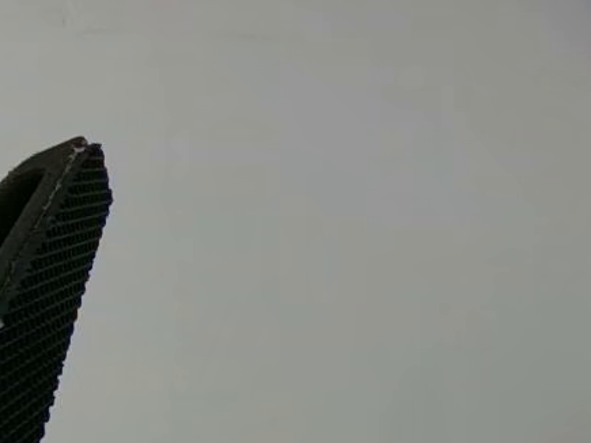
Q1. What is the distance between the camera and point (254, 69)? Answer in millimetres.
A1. 413mm.

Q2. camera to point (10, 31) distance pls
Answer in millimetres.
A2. 448mm.

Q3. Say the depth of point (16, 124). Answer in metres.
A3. 0.385m.

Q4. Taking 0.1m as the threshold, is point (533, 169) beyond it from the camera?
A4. Yes.

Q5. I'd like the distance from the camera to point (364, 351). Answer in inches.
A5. 11.0in.

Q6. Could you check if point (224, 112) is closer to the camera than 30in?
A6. Yes.

